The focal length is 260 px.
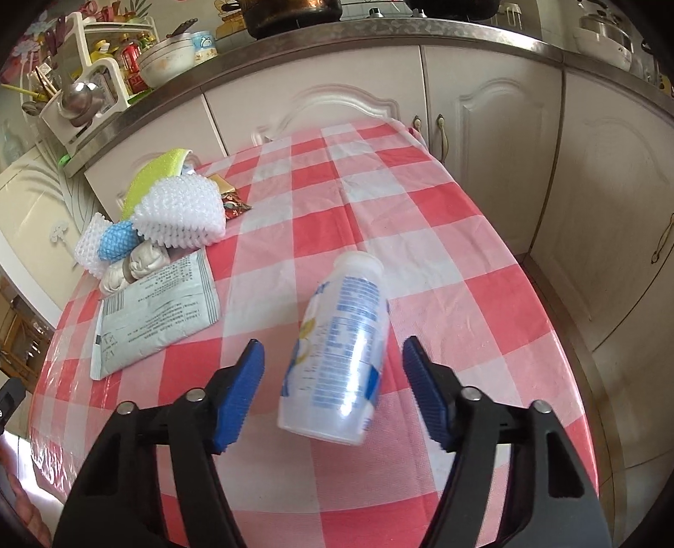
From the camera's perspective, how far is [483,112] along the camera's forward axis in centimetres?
41.4

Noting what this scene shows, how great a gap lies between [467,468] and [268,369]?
0.401 feet

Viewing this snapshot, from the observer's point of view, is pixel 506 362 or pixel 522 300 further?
pixel 522 300

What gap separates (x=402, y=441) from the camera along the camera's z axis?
0.102m

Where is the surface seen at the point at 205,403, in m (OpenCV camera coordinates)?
(-0.041, 0.041, 0.067)

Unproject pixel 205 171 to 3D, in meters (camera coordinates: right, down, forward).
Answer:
(-0.246, -0.193, 0.418)

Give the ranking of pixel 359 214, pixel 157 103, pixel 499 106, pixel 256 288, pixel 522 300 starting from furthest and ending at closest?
pixel 499 106 → pixel 157 103 → pixel 359 214 → pixel 256 288 → pixel 522 300

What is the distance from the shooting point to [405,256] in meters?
0.179

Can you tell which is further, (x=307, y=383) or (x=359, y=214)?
(x=359, y=214)

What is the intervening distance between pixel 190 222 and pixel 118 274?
111 millimetres

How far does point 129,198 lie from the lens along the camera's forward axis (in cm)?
24.0

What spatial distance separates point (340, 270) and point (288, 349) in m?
0.060

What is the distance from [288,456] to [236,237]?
198mm

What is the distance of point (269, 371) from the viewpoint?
141mm

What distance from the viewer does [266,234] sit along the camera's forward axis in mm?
230

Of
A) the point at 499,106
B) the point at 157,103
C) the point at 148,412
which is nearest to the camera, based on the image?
the point at 148,412

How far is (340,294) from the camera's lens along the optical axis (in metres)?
0.114

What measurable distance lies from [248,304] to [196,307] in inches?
1.74

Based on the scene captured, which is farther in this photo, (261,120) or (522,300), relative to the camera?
(261,120)

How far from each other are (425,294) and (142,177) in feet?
1.171

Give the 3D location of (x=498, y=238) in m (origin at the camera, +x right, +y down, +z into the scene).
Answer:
(0.125, -0.028, 0.172)

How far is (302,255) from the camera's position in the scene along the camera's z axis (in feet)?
0.656

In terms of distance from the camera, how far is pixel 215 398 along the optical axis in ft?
0.233
